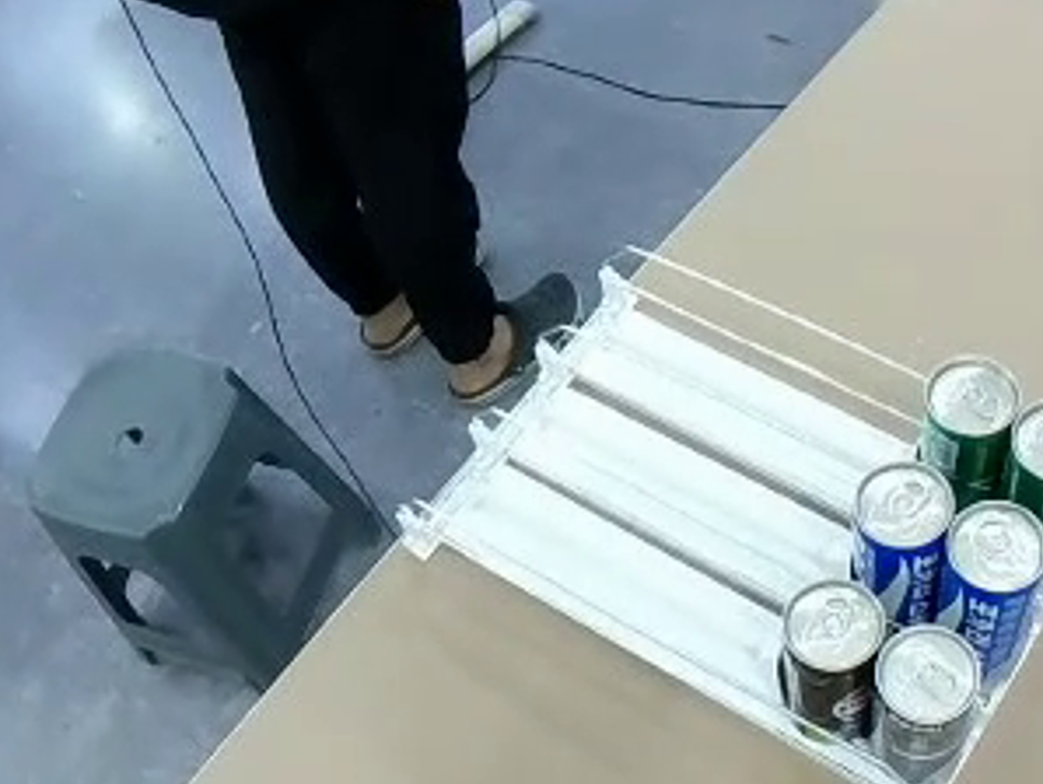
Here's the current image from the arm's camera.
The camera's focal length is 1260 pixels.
Input: Which is it in the photo: is the dark can seen at (834, 624) up or down from the blue beverage can seen at (904, 502)? Format: JSON
Output: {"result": "down"}
Input: quick one: in the image, would the green can seen at (967, 397) go down or up to get to the dark can seen at (834, 624)? Format: JSON
Output: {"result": "down"}
Input: Can you confirm whether the dark can seen at (834, 624) is wider than 8.9cm? Format: JSON
Output: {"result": false}
Input: Right or left: which way would the green can seen at (967, 397) need to move to be horizontally centred in the frame? Format: JSON
Output: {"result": "left"}
